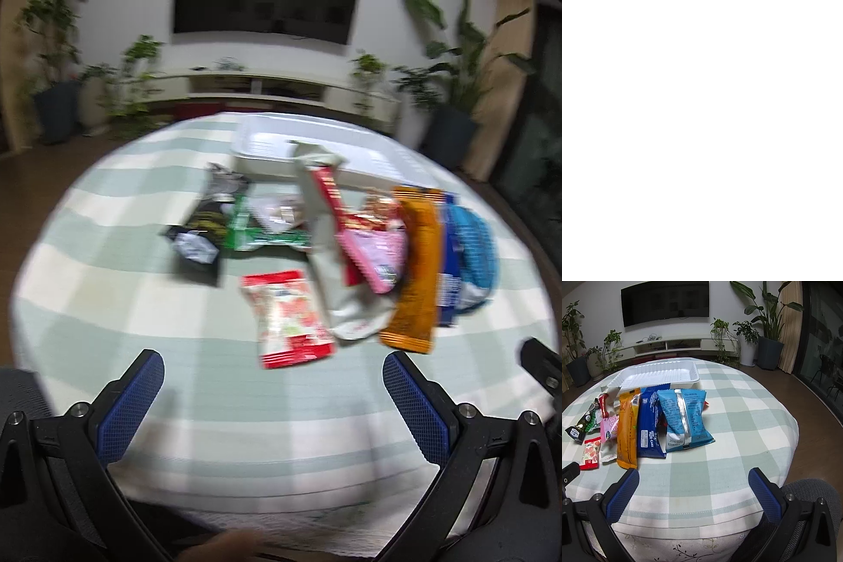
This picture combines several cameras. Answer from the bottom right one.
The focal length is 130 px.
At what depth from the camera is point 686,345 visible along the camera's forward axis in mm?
1812

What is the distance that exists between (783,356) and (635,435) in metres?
2.590

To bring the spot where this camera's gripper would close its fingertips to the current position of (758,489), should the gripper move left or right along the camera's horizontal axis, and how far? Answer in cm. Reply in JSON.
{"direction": "right", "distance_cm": 5.1}

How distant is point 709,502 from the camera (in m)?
0.138

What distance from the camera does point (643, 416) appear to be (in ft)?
0.592

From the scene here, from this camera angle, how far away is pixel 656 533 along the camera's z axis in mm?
102

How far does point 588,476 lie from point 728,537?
22.5 centimetres

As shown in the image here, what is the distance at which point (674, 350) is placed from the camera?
1.716 m

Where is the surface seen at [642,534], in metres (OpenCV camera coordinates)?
(-0.067, 0.128, 0.098)

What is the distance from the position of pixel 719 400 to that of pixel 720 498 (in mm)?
213

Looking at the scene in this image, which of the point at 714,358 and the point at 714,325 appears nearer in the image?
the point at 714,325

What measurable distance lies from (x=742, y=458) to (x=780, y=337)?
7.931 feet

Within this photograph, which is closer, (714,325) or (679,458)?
(679,458)

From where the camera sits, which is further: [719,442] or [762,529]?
[719,442]

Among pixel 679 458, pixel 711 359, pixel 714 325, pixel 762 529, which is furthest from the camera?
pixel 711 359

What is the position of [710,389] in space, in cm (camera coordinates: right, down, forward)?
(2.2, -8.4, 34.2)

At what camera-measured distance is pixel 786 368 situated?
1944 mm

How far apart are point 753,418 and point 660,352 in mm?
1961

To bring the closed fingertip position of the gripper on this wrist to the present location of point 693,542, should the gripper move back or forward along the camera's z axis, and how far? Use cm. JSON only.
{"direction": "back", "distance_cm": 2.6}

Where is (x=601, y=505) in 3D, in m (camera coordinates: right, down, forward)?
(-0.056, 0.047, 0.047)

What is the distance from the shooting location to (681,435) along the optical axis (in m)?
0.183

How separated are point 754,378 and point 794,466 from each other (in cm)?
124.2

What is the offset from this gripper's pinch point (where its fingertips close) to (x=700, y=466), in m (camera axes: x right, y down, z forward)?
(0.006, 0.017, 0.052)

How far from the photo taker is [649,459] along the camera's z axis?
182 mm

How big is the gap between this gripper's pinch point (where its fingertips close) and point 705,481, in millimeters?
49

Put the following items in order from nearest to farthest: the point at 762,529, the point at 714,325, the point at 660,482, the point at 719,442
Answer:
the point at 762,529, the point at 660,482, the point at 719,442, the point at 714,325

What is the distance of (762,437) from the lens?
0.220 meters
